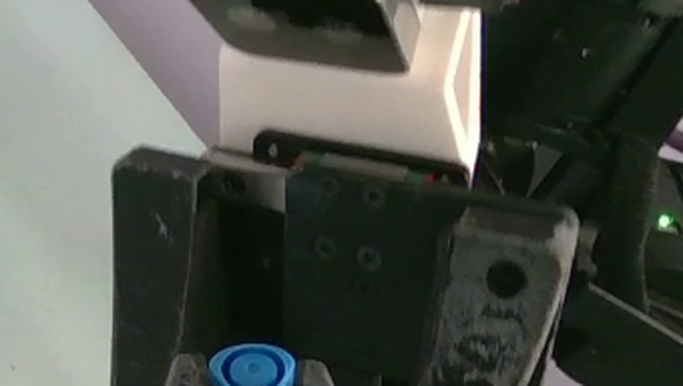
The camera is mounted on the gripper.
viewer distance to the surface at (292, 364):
0.126m
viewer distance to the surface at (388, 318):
0.190m
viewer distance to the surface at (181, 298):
0.183m
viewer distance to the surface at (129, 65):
0.687m
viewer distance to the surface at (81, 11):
0.680m
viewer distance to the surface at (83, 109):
0.609m
